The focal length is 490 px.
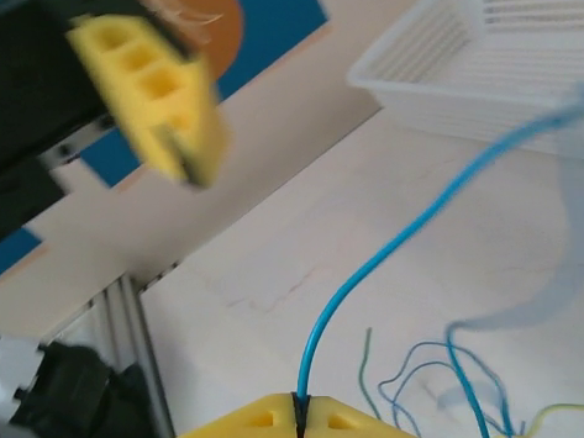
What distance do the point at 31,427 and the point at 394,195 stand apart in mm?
452

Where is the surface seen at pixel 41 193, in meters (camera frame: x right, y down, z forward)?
(-0.098, -0.010, 0.190)

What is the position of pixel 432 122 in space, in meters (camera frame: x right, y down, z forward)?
(0.173, -0.118, 0.603)

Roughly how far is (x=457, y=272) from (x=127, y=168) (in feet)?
1.58

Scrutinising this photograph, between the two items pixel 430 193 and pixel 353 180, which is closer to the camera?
pixel 430 193

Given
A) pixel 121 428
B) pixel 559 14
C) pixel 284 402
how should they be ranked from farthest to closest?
pixel 559 14 > pixel 121 428 > pixel 284 402

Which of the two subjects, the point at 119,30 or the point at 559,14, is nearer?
the point at 119,30

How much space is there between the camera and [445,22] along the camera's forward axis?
0.69 meters

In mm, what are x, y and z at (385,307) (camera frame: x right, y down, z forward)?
(94, 90, 483)

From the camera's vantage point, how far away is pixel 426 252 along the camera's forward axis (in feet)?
1.66

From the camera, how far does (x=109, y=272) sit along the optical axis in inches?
30.25

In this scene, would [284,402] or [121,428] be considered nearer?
[284,402]

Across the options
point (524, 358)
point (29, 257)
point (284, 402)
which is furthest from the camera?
point (29, 257)

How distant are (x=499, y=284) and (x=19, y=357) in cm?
44.1

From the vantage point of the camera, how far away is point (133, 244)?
765mm

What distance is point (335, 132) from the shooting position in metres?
0.82

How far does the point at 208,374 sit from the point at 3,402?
20.4 cm

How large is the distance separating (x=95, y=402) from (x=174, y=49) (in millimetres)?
403

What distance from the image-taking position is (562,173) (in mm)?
491

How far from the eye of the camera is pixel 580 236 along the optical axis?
432 mm

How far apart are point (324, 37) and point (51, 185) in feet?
2.07

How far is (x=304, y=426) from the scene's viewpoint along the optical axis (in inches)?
2.99

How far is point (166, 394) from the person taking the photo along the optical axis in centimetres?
55.3
